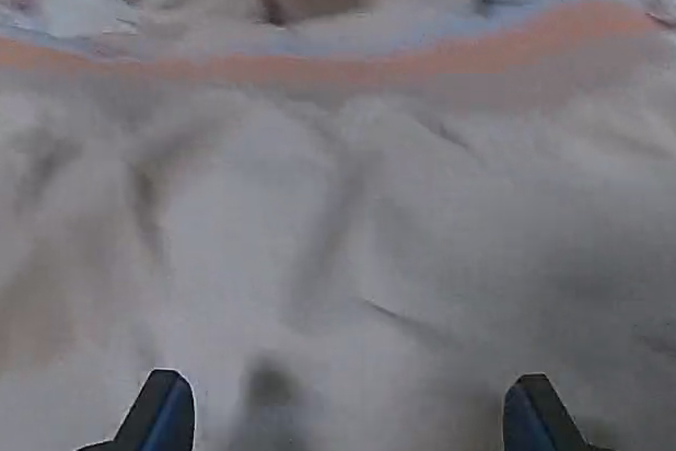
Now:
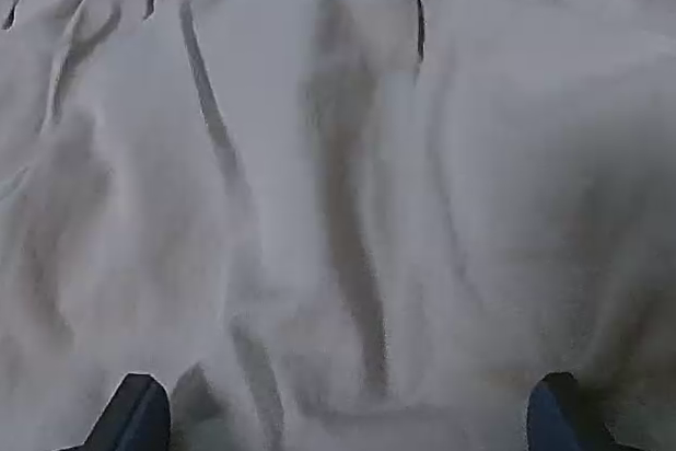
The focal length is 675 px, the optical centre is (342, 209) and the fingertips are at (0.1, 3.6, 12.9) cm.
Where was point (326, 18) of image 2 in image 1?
[257, 145]
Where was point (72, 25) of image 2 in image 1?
[34, 134]
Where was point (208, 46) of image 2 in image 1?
[153, 158]
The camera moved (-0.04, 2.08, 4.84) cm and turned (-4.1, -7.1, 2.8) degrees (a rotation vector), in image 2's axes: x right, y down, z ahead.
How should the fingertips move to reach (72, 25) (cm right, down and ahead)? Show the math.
In image 1: (34, 134)
Lens distortion: too large to triangulate
Estimated depth ≈ 19.7 cm
Right of the camera ≈ -8.6 cm
Down from the camera ≈ -5.8 cm
From the fingertips = (right, down, depth) - fingertips = (-8.6, -5.8, 19.7) - (0.1, 3.6, 12.9) = (-8.7, -9.4, 6.8) cm
Between the fingers? no
